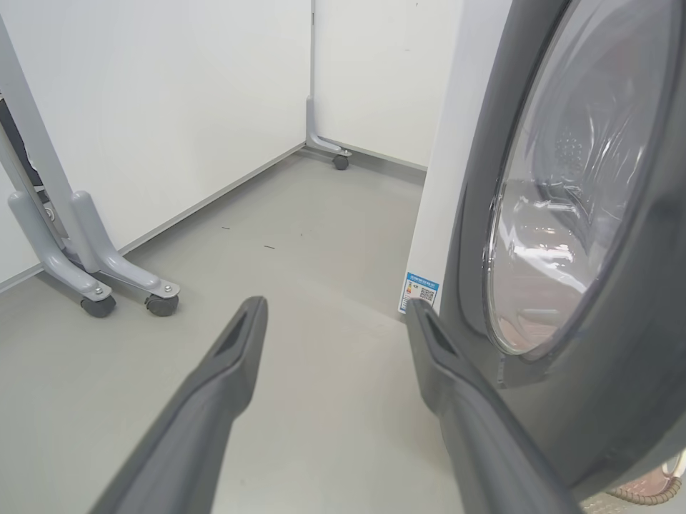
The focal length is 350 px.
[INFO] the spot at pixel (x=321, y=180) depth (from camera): 43.0 inches
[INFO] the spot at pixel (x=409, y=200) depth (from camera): 41.5 inches
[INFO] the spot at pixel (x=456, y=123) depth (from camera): 18.7 inches
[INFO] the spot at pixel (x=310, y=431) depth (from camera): 19.5 inches
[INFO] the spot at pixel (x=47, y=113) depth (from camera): 23.0 inches
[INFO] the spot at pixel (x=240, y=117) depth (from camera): 37.2 inches
